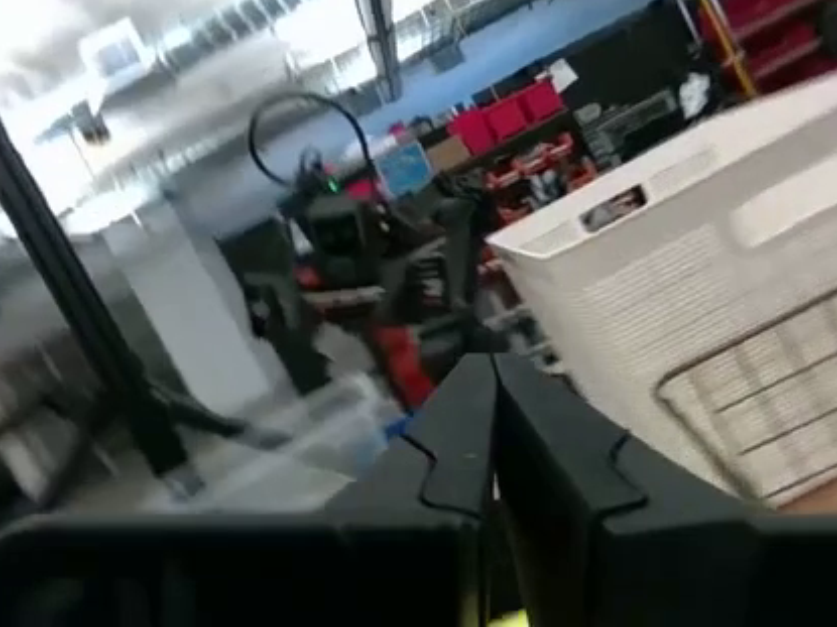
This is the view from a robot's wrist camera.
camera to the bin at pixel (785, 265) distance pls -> I'd say 386 mm.
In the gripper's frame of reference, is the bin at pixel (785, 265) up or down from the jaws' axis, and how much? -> Go 78 mm down.
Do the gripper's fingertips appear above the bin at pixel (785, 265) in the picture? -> No.
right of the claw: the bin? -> yes
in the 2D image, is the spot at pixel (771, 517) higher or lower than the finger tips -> The spot at pixel (771, 517) is lower in the 2D image.
